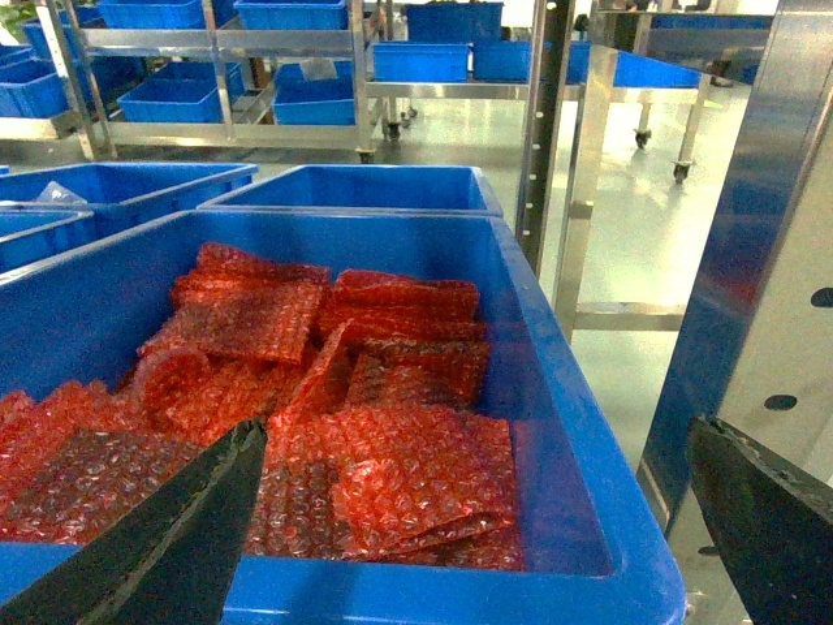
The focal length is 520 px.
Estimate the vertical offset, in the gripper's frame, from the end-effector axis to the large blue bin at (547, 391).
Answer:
0.061 meters down.
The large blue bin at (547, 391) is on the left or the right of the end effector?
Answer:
Right.
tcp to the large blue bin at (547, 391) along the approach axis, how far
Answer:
Approx. 0.096 meters.
